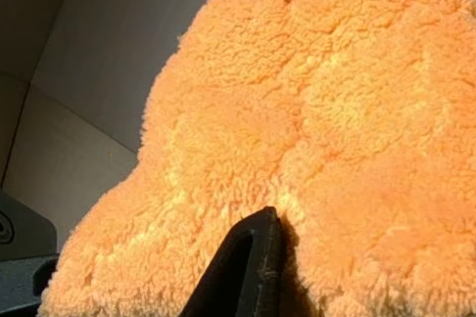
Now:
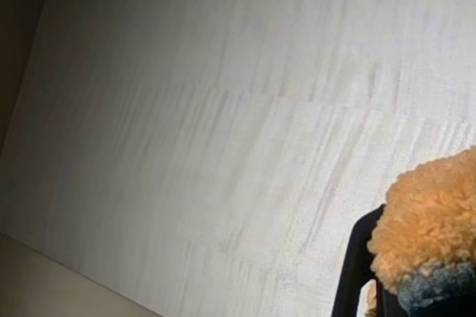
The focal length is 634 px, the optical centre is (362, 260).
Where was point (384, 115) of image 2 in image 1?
out of view
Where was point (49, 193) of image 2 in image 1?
[112, 61]
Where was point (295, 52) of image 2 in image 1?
out of view
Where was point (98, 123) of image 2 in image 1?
out of view
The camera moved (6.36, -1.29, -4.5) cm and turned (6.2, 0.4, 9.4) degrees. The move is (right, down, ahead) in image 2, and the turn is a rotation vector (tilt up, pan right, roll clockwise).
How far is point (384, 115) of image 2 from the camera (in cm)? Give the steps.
Match in image 1: out of view, so can't triangulate
Estimated depth ~ 43.5 cm
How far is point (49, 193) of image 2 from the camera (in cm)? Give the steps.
Match in image 1: (112, 61)
Lens distortion: small
Corrected for the turn = (112, 61) rotated by (-6.2, -0.4, -9.4) degrees = (90, 176)
Parallax in x = 90 - 49 = 41 px
Pixels from centre = 90 - 362 = -272 px
Depth = (focal length * move right - pixels from centre * move ahead) / parallax = (634 * 6.36 - (-272) * (-4.5)) / 41 = (4032.24 - 1224) / 41 = 2808.24 / 41 = 68.5 cm
